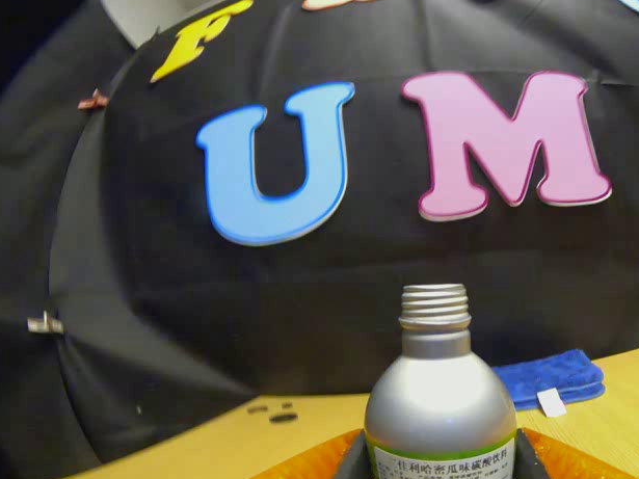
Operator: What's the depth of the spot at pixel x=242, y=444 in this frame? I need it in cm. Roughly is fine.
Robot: Somewhere near 41 cm.
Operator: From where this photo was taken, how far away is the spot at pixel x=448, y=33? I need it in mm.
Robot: The depth is 507 mm.
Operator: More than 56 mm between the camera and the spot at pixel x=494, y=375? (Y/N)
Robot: Y
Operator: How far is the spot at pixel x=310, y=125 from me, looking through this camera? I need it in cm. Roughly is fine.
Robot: Around 57 cm.
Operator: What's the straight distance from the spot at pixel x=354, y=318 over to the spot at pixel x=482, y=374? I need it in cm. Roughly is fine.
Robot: It comes to 46 cm.
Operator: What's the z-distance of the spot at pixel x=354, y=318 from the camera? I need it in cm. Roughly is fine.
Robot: Looks like 55 cm.
